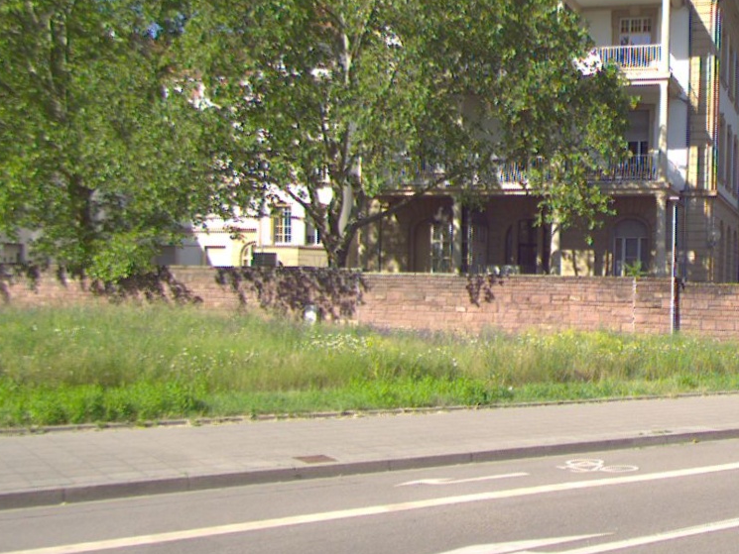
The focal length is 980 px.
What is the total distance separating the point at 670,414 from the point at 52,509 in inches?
333

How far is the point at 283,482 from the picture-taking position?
9304 mm

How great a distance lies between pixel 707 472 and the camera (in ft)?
31.0

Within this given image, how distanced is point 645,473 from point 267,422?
475 centimetres

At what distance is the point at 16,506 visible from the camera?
832cm

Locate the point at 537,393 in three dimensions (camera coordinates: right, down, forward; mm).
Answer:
(2572, 1721, 14909)

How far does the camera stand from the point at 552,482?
8.95 m

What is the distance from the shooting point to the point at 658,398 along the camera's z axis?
50.0 feet

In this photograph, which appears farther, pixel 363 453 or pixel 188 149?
pixel 188 149

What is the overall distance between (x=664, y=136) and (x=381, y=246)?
14.7 metres

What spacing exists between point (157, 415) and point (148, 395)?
11.4 inches

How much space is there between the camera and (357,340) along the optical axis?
62.4 feet

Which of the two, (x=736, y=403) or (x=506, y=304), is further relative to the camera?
(x=506, y=304)

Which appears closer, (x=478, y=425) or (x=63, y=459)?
(x=63, y=459)

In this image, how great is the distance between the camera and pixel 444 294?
31.6 metres

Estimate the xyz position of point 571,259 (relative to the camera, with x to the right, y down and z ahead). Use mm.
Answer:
(8910, -794, 42892)

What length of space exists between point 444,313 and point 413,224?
1534cm

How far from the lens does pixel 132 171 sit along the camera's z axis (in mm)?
30268

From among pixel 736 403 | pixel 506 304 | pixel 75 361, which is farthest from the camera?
pixel 506 304

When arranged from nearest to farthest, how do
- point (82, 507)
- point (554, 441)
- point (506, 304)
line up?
point (82, 507) < point (554, 441) < point (506, 304)

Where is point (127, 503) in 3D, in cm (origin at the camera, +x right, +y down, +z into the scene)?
(-188, 176, 837)

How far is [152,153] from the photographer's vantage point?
3135cm

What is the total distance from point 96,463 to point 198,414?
2705 millimetres
